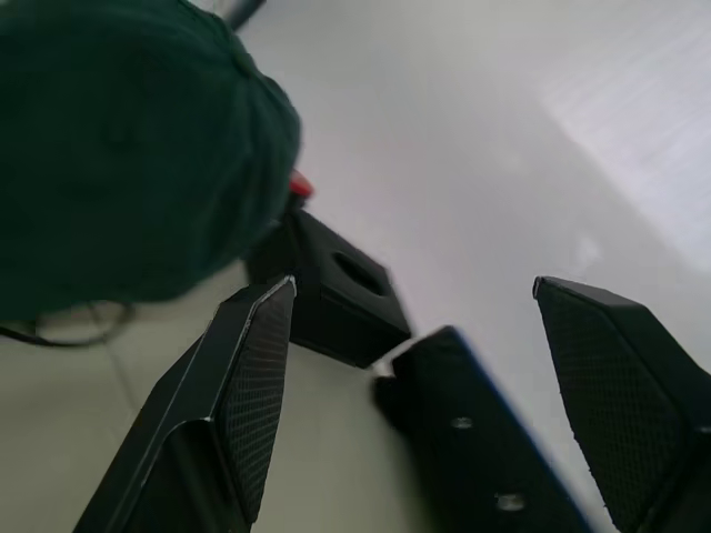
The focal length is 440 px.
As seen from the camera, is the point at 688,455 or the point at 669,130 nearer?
the point at 688,455

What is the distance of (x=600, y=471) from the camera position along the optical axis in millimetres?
76

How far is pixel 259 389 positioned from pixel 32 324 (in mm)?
258

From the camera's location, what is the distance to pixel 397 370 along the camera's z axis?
0.543m

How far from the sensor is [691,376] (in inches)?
2.42

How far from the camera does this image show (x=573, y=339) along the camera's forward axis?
86 mm

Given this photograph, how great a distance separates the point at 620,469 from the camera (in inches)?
2.75

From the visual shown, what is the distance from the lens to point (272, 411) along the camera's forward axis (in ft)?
0.277

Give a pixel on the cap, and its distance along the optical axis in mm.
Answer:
(121, 144), 178 mm

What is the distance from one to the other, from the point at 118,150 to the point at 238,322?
0.142m

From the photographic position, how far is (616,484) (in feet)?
0.234

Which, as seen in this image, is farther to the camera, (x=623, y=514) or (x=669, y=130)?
(x=669, y=130)

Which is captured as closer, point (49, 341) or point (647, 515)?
point (647, 515)

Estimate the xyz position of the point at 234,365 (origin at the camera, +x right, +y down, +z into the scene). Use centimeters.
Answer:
(-1.8, 1.5, 6.6)

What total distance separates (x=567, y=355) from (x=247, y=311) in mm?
64

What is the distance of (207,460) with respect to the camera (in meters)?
0.060

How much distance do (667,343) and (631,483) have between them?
2.2 centimetres

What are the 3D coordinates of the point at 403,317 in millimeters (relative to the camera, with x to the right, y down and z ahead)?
(69, 68, 583)
